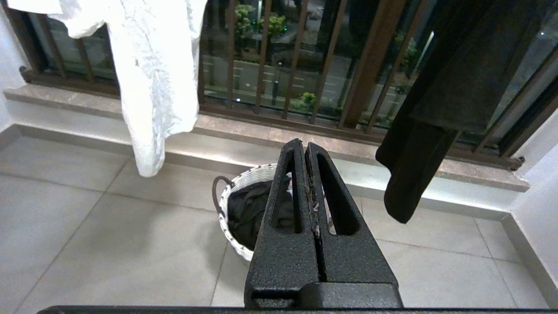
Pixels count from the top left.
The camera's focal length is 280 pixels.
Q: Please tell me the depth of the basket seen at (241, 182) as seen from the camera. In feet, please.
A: 3.3 ft
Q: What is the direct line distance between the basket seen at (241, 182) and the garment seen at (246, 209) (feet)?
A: 0.4 ft
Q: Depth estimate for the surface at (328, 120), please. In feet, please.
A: 4.3 ft
